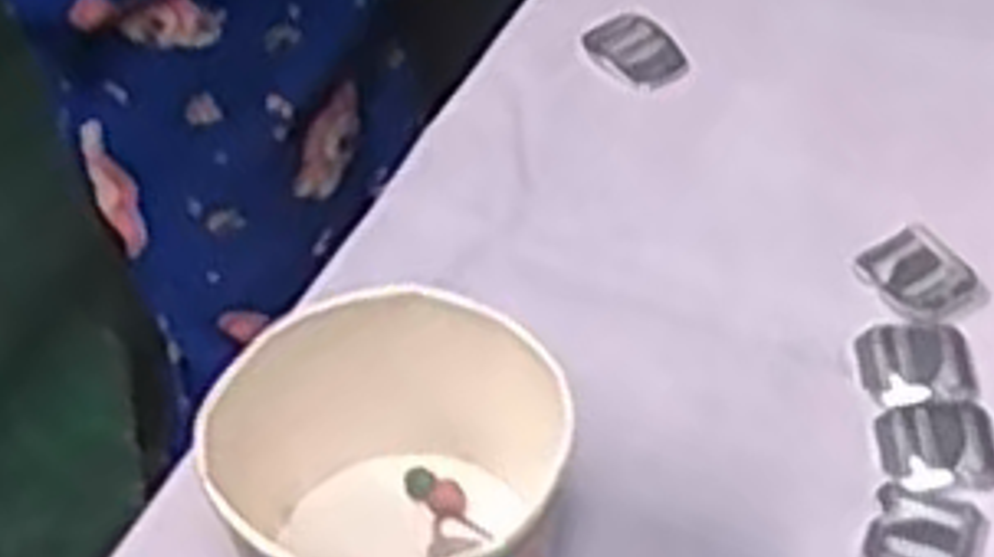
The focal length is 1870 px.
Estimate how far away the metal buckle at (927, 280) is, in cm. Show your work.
Edges: (883, 239), (960, 316)
Actual size ≈ 3.6 cm
Size in the image = √((960 − 883)² + (316 − 239)²) = 109 px
Distance = focal length × actual size / size in the image = 1870 × 3.6 / 109 = 61.8 cm
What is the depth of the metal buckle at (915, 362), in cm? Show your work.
Edges: (855, 362), (971, 358)
Actual size ≈ 3.7 cm
Size in the image = √((971 − 855)² + (362 − 358)²) = 116 px
Distance = focal length × actual size / size in the image = 1870 × 3.7 / 116 = 59.6 cm
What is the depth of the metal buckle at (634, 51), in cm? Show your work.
Edges: (604, 20), (668, 85)
Actual size ≈ 3.5 cm
Size in the image = √((668 − 604)² + (85 − 20)²) = 91 px
Distance = focal length × actual size / size in the image = 1870 × 3.5 / 91 = 71.9 cm
